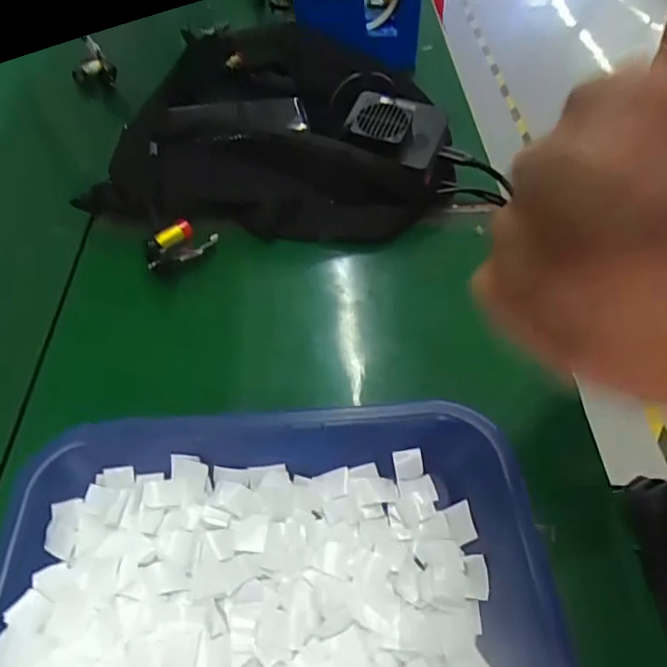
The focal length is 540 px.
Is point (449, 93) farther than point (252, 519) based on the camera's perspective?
Yes

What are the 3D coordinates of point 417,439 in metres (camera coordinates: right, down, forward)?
(0.046, 0.058, 0.295)

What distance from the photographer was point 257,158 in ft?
1.316

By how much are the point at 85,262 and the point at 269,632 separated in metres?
0.327

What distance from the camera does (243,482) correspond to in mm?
292

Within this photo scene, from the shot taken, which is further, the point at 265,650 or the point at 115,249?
the point at 115,249

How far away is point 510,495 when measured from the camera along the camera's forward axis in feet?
0.953

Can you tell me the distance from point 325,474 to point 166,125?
0.286 meters

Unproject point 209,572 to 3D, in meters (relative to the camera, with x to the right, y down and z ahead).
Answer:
(-0.061, 0.116, 0.262)

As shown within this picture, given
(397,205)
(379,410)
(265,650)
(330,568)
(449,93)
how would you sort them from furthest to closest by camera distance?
(449,93) → (397,205) → (379,410) → (330,568) → (265,650)

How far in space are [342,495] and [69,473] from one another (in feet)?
0.464

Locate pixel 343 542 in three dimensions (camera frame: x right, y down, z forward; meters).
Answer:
(0.005, 0.106, 0.273)

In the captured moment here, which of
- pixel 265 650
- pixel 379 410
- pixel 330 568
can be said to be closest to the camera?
pixel 265 650

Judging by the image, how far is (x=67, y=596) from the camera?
0.806ft

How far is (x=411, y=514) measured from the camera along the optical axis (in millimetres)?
286

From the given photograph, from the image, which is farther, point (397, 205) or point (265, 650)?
point (397, 205)

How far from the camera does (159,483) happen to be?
0.288 meters

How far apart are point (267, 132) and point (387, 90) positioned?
0.356 feet

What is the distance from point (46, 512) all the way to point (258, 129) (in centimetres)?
29.3

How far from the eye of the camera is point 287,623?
24.5 centimetres

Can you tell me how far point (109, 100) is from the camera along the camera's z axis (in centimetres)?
56.8

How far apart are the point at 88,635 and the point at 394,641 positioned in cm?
13.6

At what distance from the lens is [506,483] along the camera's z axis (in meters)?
0.291
